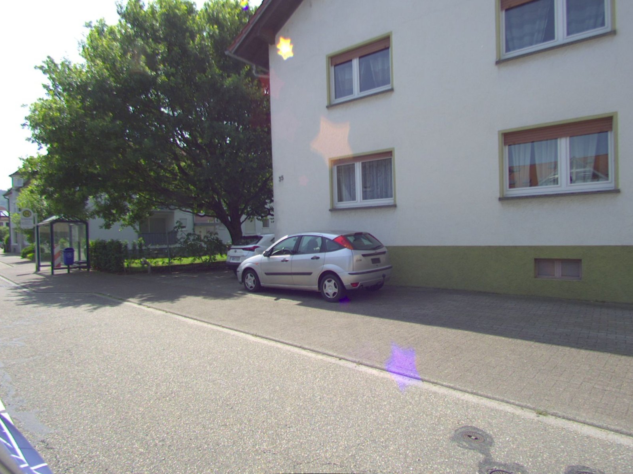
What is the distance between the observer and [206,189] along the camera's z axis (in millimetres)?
18999

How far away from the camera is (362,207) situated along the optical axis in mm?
10056

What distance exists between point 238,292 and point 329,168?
4.00 meters

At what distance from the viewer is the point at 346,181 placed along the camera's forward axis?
10942 mm

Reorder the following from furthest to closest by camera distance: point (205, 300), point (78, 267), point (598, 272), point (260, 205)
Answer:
1. point (260, 205)
2. point (78, 267)
3. point (205, 300)
4. point (598, 272)

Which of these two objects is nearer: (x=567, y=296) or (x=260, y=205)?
(x=567, y=296)

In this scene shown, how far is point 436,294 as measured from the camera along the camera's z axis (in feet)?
27.9

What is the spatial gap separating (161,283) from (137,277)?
9.37 feet

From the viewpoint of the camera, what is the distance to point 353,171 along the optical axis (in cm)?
1083

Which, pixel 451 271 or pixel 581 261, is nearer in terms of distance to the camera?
pixel 581 261

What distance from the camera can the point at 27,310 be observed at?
8697mm

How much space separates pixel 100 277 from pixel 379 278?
1215 centimetres

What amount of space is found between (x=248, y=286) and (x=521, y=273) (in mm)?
6151

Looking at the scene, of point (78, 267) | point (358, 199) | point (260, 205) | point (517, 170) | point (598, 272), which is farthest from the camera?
point (260, 205)

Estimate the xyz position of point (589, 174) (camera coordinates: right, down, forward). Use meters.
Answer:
(5.27, -1.17, 7.56)

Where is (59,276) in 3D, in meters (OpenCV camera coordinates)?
(-10.96, 1.64, 16.97)

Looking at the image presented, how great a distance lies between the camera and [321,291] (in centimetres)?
837

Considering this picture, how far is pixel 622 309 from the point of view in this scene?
664 cm

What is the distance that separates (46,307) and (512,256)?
1029 centimetres

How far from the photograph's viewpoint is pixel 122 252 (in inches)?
642

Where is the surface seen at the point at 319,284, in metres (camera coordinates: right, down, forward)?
(0.07, 0.97, 8.35)

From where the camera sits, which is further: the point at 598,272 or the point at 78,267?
the point at 78,267

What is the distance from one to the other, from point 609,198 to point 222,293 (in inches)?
335
